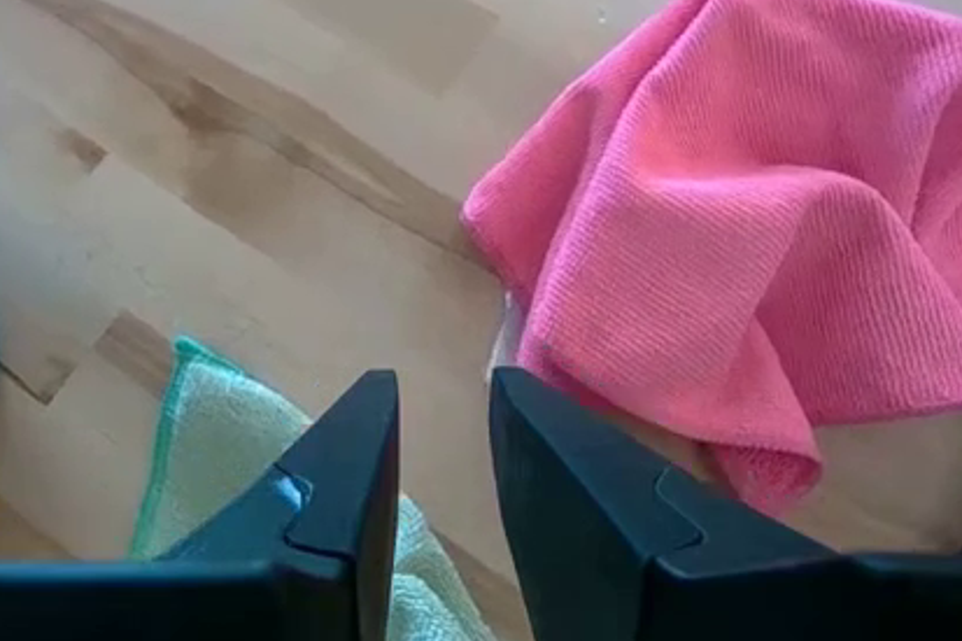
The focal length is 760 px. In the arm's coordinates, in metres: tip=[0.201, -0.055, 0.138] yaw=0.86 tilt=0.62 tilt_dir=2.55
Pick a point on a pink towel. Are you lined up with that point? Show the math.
Pink towel: pixel (790, 215)
Going straight down, the gripper lands at: (456, 450)
Gap right in the image: about 0.101 m
Gap up in the image: about 0.066 m
Image right, in the arm's axes = (cos(yaw), sin(yaw)) = (cos(0.86), sin(0.86)) = (0.652, 0.758)
Image up, in the arm's axes = (-sin(yaw), cos(yaw)) = (-0.758, 0.652)
Move = gap right * image right + gap up * image up = 0.101 * (0.652, 0.758) + 0.066 * (-0.758, 0.652) = (0.016, 0.120) m
Goal = tip + move = (0.201, -0.055) + (0.016, 0.120) = (0.217, 0.065) m
Distance to move = sqrt(0.016^2 + 0.120^2) = 0.121 m
Lined up (within 0.02 m)? 0.121 >= 0.02, so no
